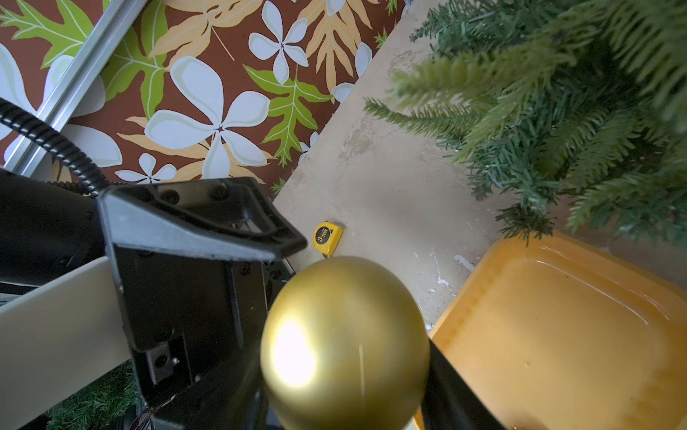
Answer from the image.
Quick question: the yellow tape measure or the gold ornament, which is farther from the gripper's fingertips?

the yellow tape measure

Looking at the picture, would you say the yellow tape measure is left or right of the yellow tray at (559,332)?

left

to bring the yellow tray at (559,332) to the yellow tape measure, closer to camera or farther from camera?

farther

